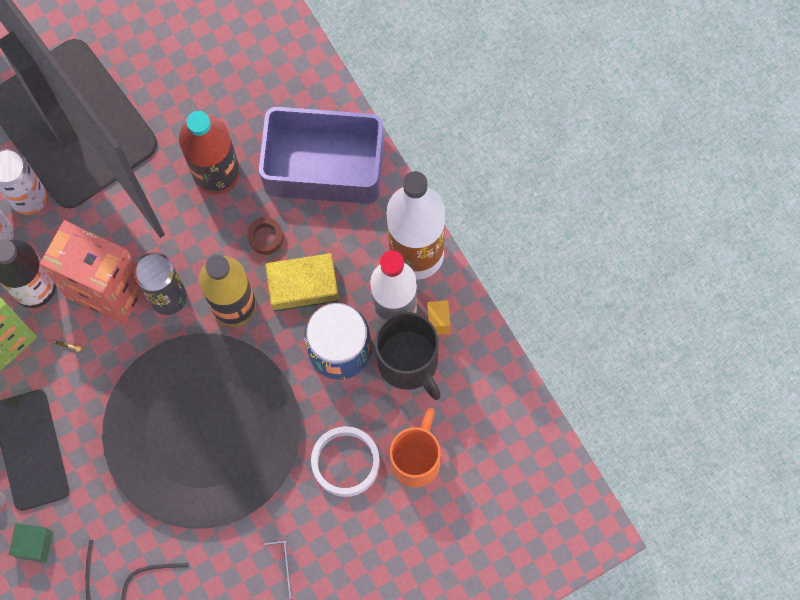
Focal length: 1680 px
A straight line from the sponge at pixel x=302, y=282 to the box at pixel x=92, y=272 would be 0.29 metres long.
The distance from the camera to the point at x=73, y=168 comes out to 2.40 metres.
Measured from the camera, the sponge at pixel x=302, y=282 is 2.32 metres away.
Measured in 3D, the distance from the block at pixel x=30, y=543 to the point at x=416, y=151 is 1.22 metres.
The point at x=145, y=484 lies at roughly 2.27 metres from the camera.
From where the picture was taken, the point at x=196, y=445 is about 2.30 metres away.
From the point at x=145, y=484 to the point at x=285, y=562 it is 0.22 metres.
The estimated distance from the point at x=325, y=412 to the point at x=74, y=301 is 0.39 metres.
